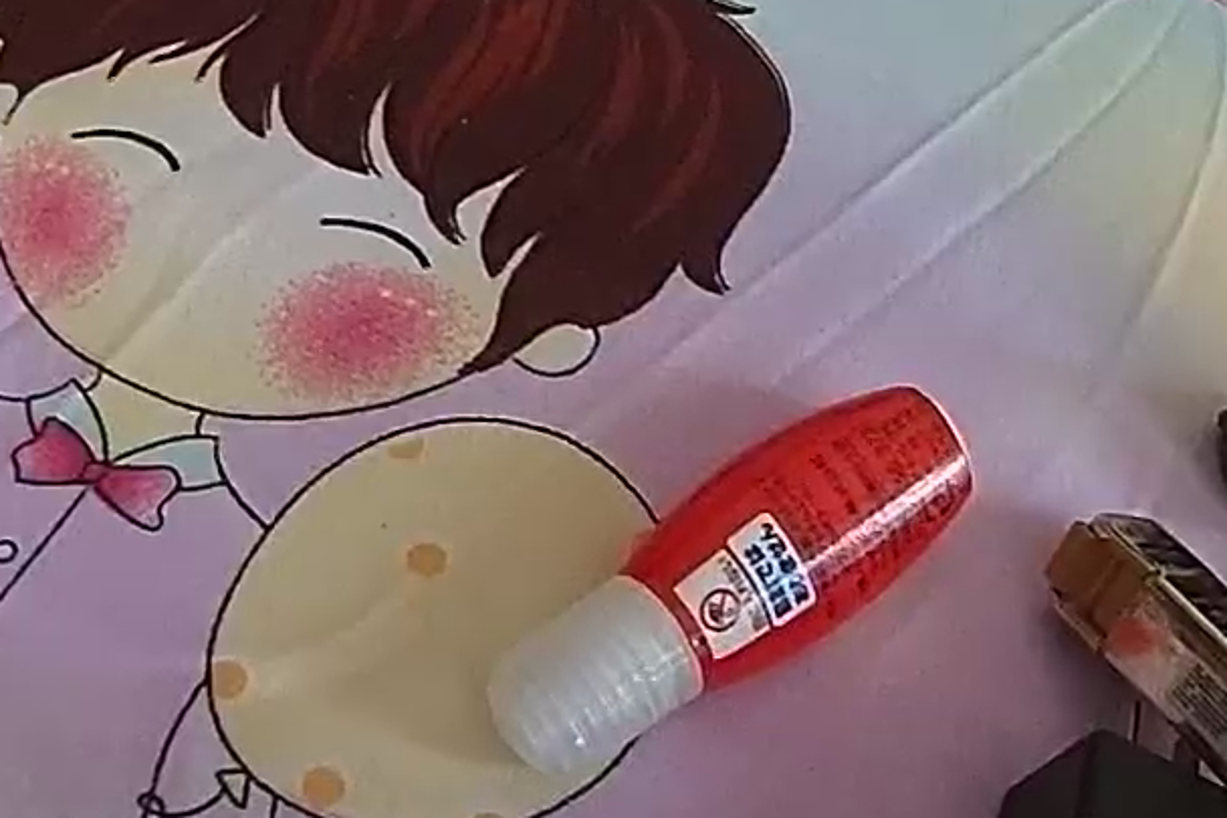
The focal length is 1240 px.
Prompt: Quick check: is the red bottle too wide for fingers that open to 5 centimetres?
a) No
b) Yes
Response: a)

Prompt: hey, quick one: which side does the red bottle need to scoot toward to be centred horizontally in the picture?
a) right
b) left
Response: b)

